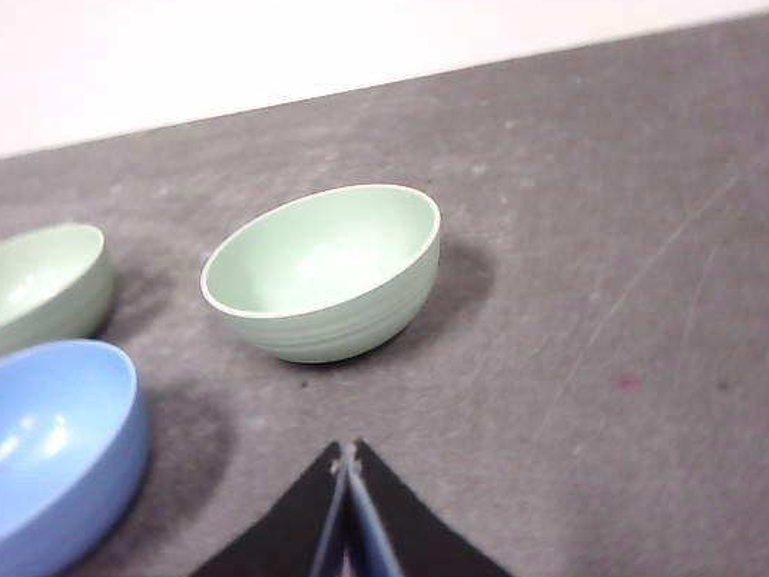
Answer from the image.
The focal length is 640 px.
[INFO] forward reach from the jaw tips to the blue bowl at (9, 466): 0.185 metres
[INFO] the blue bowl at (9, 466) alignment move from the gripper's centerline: left 0.182 metres, then down 0.121 metres
